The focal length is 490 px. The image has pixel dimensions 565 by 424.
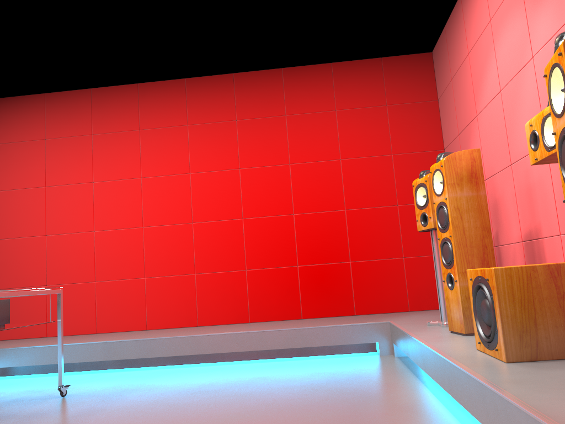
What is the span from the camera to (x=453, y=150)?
4.42 metres

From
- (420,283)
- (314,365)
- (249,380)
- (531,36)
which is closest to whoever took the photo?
(531,36)

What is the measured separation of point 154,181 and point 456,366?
12.1 feet

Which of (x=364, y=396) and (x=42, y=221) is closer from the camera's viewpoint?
(x=364, y=396)

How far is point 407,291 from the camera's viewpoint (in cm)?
457

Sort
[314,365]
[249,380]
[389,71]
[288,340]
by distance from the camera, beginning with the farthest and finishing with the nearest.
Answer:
[389,71], [288,340], [314,365], [249,380]

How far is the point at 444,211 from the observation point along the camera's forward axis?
9.24 feet

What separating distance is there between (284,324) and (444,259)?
5.76 ft

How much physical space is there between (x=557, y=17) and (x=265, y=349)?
9.47ft

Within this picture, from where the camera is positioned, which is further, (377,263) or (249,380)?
(377,263)

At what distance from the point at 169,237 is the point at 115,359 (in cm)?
132

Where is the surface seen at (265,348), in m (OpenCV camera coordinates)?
(-0.13, 1.07, 3.82)

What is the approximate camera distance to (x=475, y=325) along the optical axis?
220 centimetres

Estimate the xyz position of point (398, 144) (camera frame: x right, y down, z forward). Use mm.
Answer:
(1124, -652, 4756)

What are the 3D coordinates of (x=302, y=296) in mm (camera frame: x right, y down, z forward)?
(191, 802, 4634)

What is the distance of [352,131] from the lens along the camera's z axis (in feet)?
15.8

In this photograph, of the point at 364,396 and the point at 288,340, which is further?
the point at 288,340

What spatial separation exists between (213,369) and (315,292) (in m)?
1.31

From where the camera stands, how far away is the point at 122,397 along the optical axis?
2964 mm

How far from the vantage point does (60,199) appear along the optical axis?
4957mm

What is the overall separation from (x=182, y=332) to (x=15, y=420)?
1.74 metres

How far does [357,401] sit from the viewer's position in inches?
96.0

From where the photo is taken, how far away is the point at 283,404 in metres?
2.49
